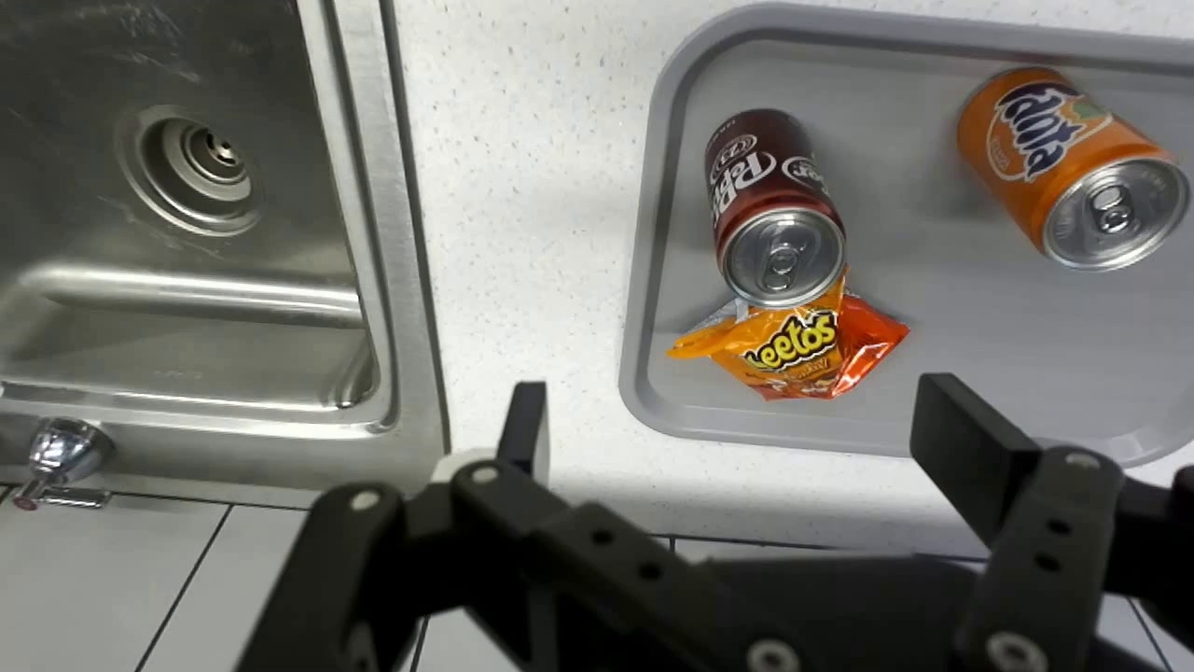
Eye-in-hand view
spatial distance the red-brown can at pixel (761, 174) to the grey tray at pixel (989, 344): 25 cm
